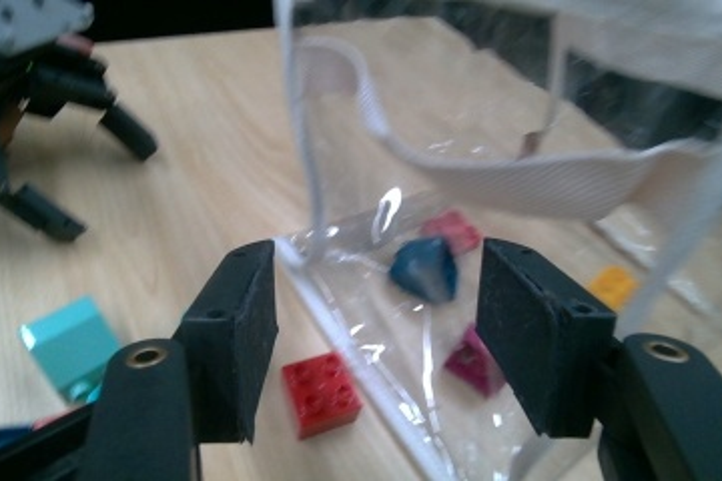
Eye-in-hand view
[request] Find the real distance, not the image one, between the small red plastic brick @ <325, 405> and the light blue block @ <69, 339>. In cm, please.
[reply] About 12.2 centimeters.
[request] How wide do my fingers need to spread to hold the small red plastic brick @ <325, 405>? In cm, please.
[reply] About 3.0 centimeters.
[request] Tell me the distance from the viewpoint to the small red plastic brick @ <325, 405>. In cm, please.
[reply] About 20.6 centimeters.
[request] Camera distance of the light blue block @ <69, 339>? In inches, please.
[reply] About 7.8 inches.
